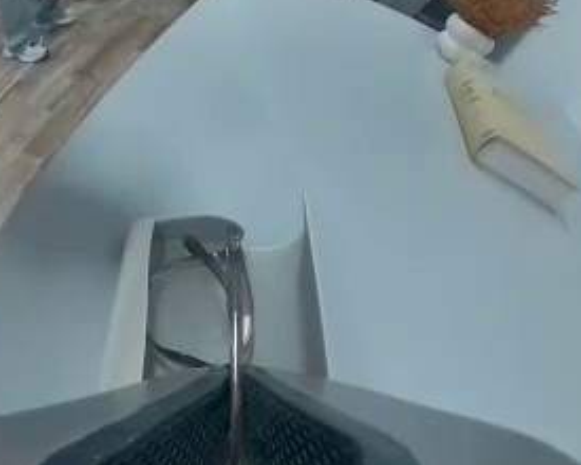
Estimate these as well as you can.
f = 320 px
[request] Given 0.1 metres, is the tan box near (508, 136) nearer the camera than that? (yes/no)
[reply] no
[request] What is the depth value of the case near (294, 284)? Use m.
[reply] 0.178
[request] Relative to the camera, is the spot at pixel (235, 53) farther off than the spot at pixel (94, 284)? (yes/no)
[reply] yes
